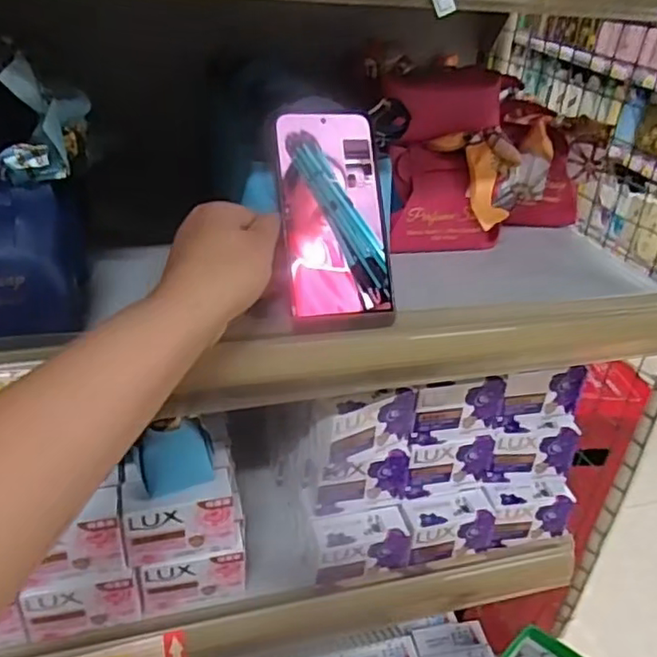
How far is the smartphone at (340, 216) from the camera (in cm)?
45.2
